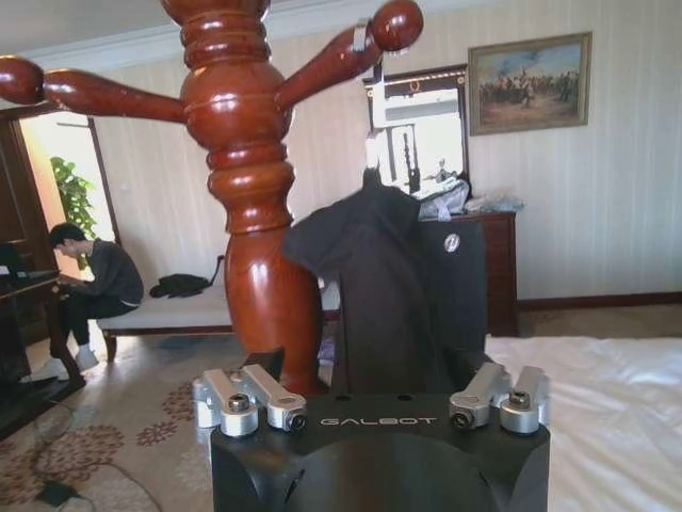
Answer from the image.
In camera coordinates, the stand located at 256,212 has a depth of 0.34 m.
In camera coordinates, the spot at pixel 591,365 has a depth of 1.29 m.
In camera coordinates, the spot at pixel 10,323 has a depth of 2.55 m.
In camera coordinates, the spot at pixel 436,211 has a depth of 2.85 m.
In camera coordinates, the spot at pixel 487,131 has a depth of 3.13 m.
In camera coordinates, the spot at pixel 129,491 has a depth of 1.86 m.
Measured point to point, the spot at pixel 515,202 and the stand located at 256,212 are 2.77 m apart.
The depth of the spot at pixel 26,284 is 2.57 m.
